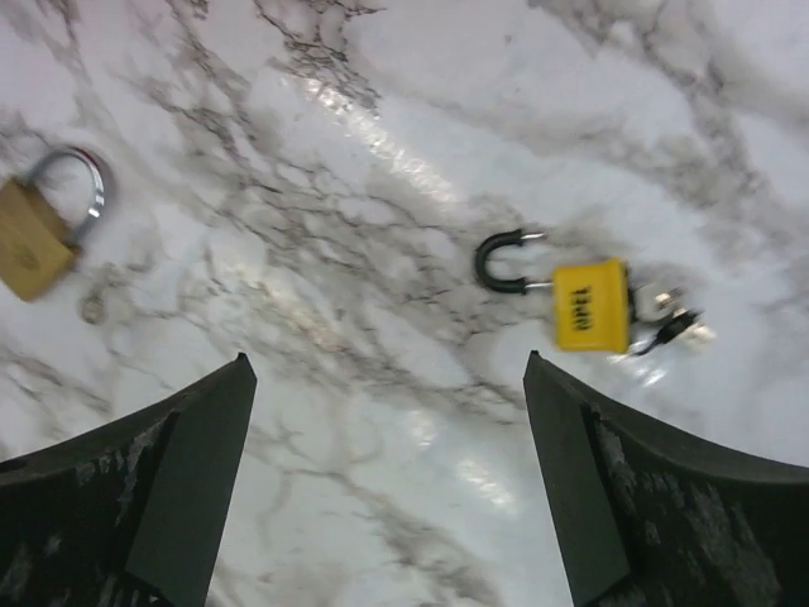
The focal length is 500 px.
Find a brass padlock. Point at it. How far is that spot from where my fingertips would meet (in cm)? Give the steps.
Where the fingertips would meet: pixel (387, 372), depth ≈ 14.9 cm
Brass padlock: pixel (41, 247), depth ≈ 31.0 cm
Ahead = object depth - fingertip depth = 31.0 - 14.9 = 16.1 cm
Right of the fingertips ≈ -22.6 cm
Down from the fingertips ≈ -5.7 cm
Total distance = √(ahead² + right² + down²) = √(16.1² + (-22.6)² + (-5.7)²) = 28.3 cm
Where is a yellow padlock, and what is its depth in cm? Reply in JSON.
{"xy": [590, 294], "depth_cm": 24.7}
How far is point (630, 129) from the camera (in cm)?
26.2
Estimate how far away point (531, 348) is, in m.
0.281
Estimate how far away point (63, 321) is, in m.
0.331
